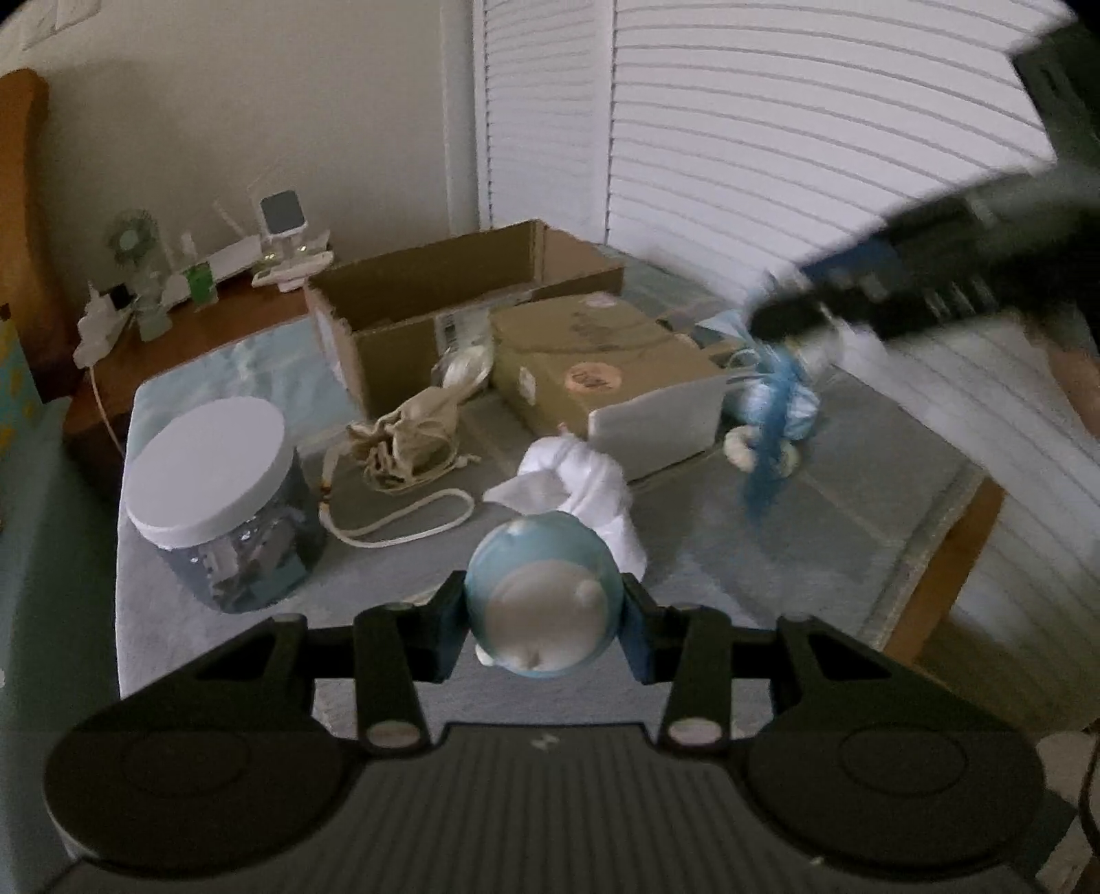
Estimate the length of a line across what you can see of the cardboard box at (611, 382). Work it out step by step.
Real size ≈ 15.6 cm
Endpoints: (492, 322), (715, 435)
Apparent size = sqrt((715 - 492)^2 + (435 - 322)^2) = 250 px
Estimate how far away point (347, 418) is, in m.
0.342
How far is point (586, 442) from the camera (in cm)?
25.7
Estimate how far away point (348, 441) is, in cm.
24.4
